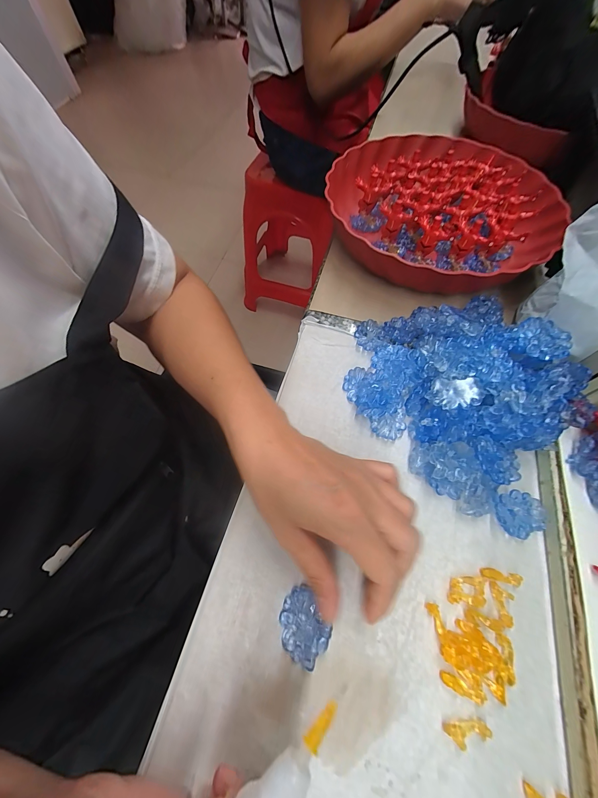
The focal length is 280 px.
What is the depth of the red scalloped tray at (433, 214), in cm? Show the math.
Opposite edges: (325, 197), (570, 211)
Actual size ~ 27.7 cm
Size in pixels = sqrt((570 - 325)**2 + (211 - 197)**2) = 245 px
Depth = focal length * actual size / size in pixels = 280 * 27.7 / 245 = 31.7 cm
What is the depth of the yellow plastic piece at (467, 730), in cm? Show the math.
Opposite edges: (443, 732), (491, 732)
Actual size ~ 2.6 cm
Size in pixels = 491 - 443 = 48 px
Depth = focal length * actual size / size in pixels = 280 * 2.6 / 48 = 15.2 cm
